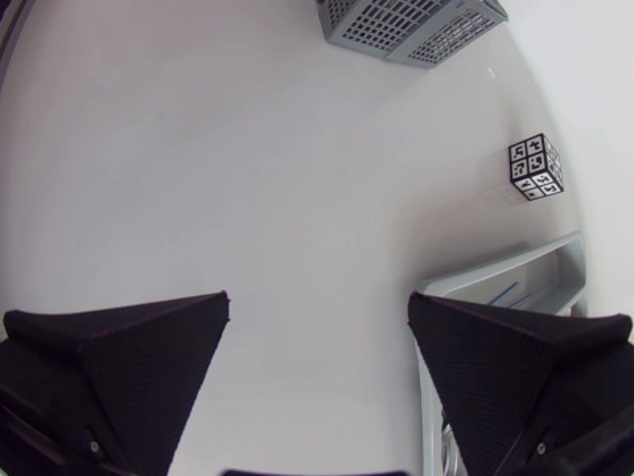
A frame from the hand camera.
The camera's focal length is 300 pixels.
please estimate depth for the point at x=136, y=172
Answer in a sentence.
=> From the viewpoint of this photo, the point at x=136, y=172 is 158 millimeters away.
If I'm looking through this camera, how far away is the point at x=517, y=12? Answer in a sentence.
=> Relative to the camera, the point at x=517, y=12 sits at a depth of 464 millimeters.
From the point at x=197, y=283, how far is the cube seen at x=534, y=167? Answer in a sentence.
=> The real-world distance between the point at x=197, y=283 and the cube seen at x=534, y=167 is approximately 384 millimeters.
